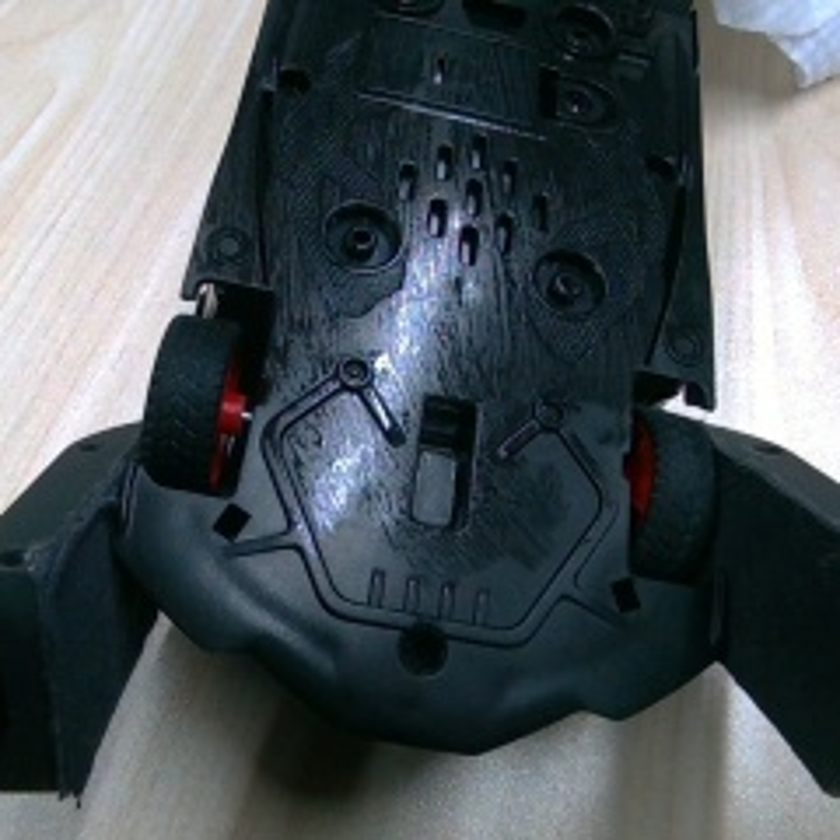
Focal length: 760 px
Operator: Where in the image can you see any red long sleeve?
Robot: I can't spot any red long sleeve.
Operator: Find any wheels and give the pixel.
Robot: 673,495
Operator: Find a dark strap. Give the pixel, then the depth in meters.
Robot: I can't find the dark strap in this picture.
